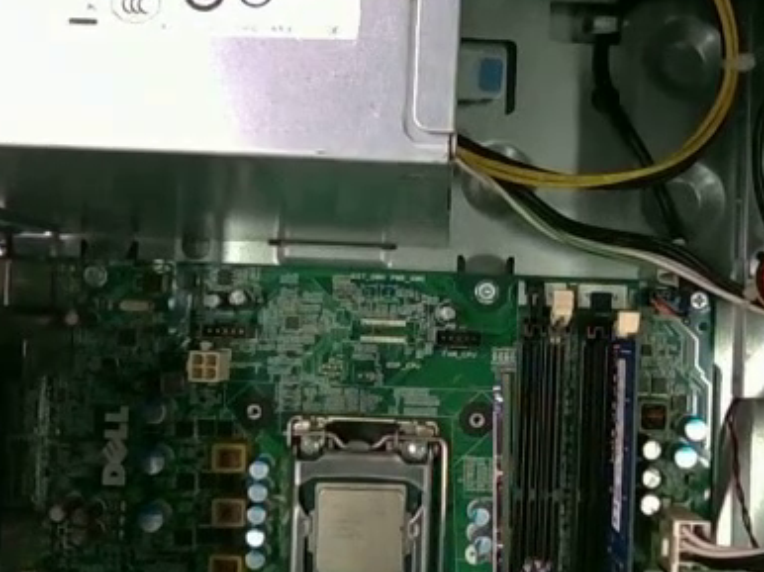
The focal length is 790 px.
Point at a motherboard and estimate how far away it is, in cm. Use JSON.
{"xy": [278, 462], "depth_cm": 26.3}
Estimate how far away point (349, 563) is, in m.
0.26
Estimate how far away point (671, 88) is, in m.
0.28
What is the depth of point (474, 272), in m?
0.27
